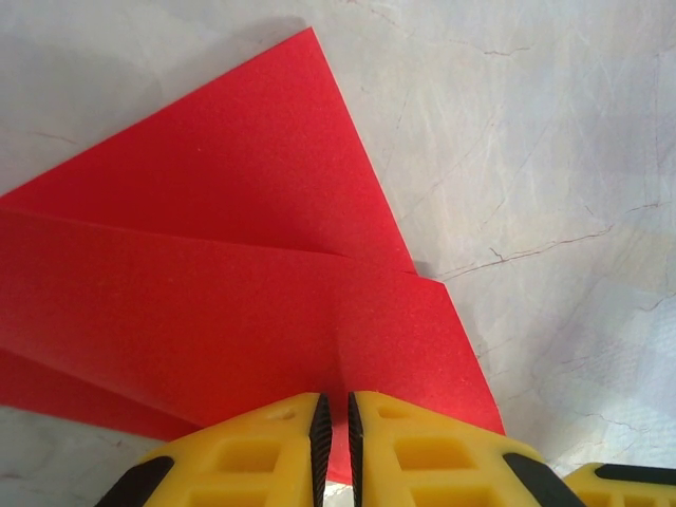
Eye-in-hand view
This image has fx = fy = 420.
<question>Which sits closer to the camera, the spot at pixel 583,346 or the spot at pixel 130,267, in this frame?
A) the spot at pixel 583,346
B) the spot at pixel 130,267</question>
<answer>B</answer>
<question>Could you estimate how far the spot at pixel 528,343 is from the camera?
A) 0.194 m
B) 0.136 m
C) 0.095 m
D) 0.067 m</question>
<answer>B</answer>
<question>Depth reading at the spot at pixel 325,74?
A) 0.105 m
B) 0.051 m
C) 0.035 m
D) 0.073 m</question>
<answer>D</answer>
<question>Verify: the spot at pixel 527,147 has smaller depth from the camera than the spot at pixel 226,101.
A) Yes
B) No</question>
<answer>B</answer>
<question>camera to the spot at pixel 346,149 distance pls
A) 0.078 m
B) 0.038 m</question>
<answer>A</answer>
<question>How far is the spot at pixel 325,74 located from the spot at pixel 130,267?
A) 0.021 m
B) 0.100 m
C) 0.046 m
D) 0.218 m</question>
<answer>C</answer>
